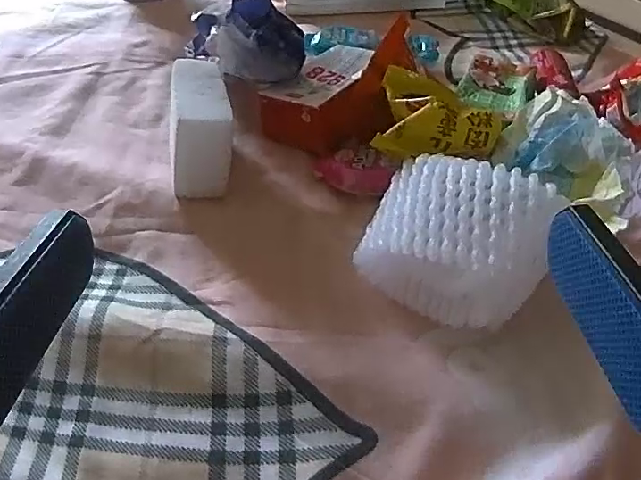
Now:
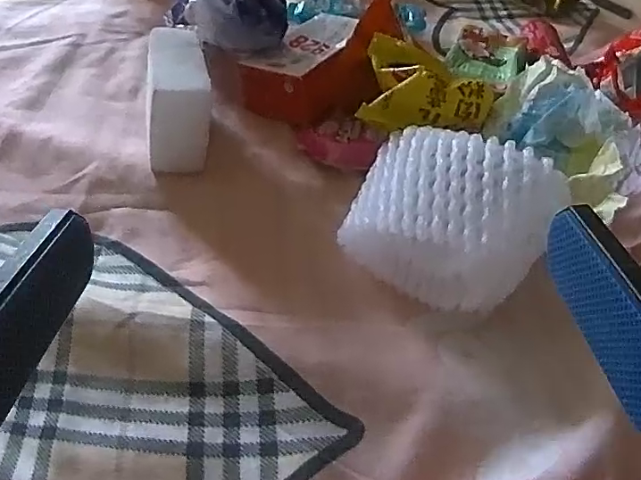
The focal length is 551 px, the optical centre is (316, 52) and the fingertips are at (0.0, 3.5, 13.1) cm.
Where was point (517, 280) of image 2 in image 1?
[523, 298]
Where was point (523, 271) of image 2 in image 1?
[529, 290]
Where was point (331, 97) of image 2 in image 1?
[347, 126]
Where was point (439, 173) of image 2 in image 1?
[449, 198]
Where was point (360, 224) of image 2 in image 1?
[374, 246]
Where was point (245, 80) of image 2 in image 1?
[264, 110]
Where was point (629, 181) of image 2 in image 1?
[632, 204]
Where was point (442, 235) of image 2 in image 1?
[451, 256]
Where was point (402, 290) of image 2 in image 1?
[413, 308]
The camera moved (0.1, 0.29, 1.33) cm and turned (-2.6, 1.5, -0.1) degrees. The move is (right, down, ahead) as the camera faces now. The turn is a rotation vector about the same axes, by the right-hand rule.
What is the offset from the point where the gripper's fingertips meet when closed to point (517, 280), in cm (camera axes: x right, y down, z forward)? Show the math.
In image 1: (523, 298)
Lens distortion: too large to triangulate
Estimated depth ≈ 17.8 cm
Right of the camera ≈ 7.3 cm
Down from the camera ≈ 8.3 cm
Offset = (right, down, depth) − fingertips = (7.3, 8.3, 17.8) − (0.0, 3.5, 13.1) = (7.3, 4.8, 4.7) cm
Would closing now pinch that exact spot? no
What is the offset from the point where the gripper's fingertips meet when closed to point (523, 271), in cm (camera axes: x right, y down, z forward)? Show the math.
In image 1: (529, 290)
Lens distortion: too large to triangulate
Estimated depth ≈ 17.8 cm
Right of the camera ≈ 7.5 cm
Down from the camera ≈ 7.9 cm
Offset = (right, down, depth) − fingertips = (7.5, 7.9, 17.8) − (0.0, 3.5, 13.1) = (7.5, 4.4, 4.7) cm
Would closing now pinch that exact spot? no
